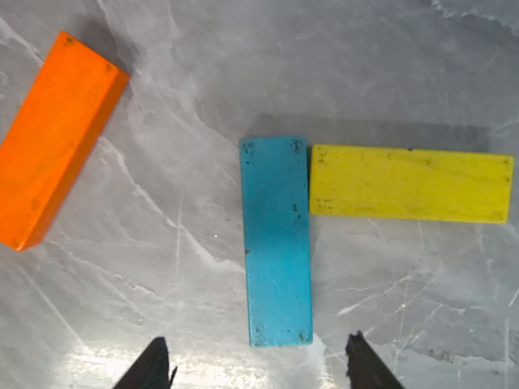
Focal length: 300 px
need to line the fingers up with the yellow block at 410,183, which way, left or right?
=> Looks like right.
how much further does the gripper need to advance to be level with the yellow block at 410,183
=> Roughly 0.056 meters.
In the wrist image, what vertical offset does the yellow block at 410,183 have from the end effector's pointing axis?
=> Roughly 0.030 meters up.
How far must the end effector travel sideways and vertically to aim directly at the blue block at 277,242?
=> The move is 0.007 meters to the right and 0.007 meters up.
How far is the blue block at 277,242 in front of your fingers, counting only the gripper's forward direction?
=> 0.046 meters in the pointing direction.
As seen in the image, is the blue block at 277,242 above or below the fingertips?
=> The blue block at 277,242 appears above the fingertips in the image.
